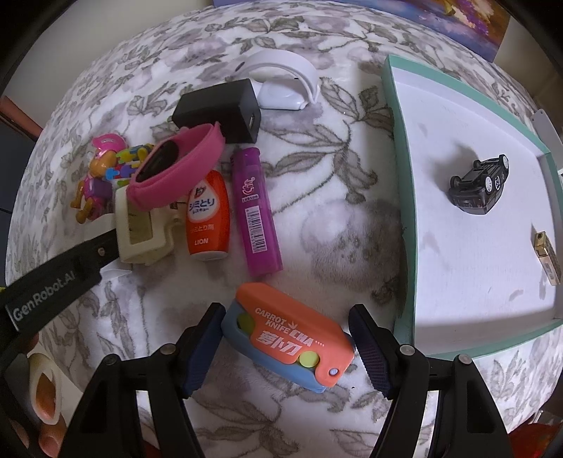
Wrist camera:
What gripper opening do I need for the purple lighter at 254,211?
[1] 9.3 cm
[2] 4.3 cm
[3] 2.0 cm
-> 3
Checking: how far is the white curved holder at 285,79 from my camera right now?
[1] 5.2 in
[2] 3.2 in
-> 1
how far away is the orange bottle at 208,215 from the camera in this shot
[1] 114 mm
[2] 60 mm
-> 1
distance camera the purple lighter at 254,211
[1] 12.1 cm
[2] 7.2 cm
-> 1
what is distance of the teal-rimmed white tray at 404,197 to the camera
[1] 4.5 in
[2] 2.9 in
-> 1
